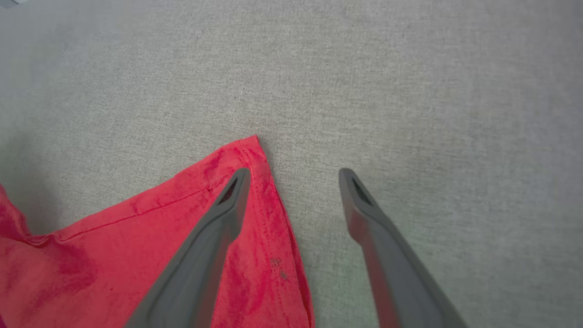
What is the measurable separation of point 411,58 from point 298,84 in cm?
8.2

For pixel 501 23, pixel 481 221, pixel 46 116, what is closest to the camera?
pixel 481 221

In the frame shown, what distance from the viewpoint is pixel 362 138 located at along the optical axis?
0.144m

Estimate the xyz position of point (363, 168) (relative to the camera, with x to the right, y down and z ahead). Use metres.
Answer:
(0.045, 0.004, 0.139)

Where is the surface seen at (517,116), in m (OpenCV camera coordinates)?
(0.138, -0.027, 0.129)

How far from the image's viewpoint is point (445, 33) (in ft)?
0.505

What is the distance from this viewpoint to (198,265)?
0.204 feet

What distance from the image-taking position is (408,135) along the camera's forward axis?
13.9 cm

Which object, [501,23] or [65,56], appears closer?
[501,23]

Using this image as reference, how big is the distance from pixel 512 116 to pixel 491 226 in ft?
0.225

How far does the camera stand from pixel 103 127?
0.652 feet

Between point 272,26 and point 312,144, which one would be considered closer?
point 312,144

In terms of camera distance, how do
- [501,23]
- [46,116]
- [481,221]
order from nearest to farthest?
[481,221] < [501,23] < [46,116]

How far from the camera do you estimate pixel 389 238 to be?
70 mm

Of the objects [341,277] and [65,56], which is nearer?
[341,277]

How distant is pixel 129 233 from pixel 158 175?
0.157 ft

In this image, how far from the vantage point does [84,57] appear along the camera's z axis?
0.791 feet

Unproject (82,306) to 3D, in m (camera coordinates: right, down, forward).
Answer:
(-0.160, 0.111, 0.160)

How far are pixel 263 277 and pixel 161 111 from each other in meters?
0.155

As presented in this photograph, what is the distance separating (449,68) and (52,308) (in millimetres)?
349

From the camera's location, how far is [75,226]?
6.95 inches

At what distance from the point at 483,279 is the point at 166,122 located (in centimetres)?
23.6

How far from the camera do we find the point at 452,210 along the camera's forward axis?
124 mm
